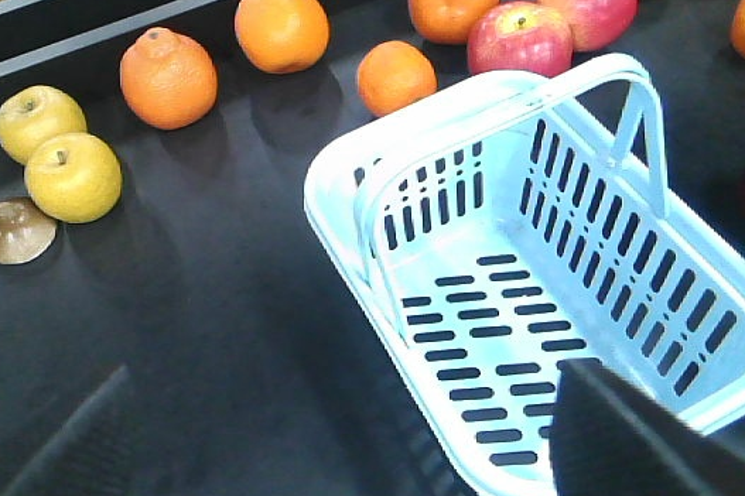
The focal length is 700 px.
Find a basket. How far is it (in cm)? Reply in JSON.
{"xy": [505, 239], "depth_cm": 59.3}
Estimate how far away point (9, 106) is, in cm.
67.8
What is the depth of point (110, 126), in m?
0.742
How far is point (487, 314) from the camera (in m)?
0.555
